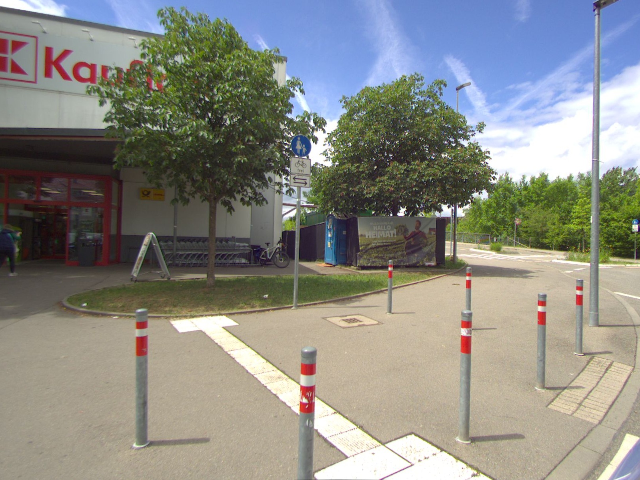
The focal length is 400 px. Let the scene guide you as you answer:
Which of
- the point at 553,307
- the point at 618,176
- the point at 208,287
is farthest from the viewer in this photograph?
the point at 618,176

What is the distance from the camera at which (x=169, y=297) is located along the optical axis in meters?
8.61

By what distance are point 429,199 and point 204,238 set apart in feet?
35.5

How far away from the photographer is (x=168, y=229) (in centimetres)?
1924

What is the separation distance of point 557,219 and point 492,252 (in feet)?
36.5

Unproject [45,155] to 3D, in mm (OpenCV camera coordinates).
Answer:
(-10974, -3289, 16467)

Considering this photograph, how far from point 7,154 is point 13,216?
102 inches

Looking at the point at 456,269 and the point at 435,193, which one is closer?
the point at 435,193

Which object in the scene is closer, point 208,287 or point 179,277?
point 208,287

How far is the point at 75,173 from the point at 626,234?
127 ft

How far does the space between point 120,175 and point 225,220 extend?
502 cm

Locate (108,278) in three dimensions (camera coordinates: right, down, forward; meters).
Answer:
(-6.45, 1.12, 12.50)

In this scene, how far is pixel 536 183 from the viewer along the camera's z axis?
4629 centimetres

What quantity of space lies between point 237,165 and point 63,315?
4.31 m

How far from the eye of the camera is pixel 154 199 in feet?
61.9

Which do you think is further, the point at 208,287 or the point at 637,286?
the point at 637,286

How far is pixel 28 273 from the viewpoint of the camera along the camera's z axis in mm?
13250

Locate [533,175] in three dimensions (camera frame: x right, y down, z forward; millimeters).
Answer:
(25877, -7576, 46718)

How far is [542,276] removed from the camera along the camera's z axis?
13.3 metres

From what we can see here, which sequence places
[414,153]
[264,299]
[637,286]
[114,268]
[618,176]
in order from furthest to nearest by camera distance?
[618,176] → [414,153] → [114,268] → [637,286] → [264,299]

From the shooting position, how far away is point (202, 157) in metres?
9.17

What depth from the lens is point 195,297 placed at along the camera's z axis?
8.60m

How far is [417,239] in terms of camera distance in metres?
15.7
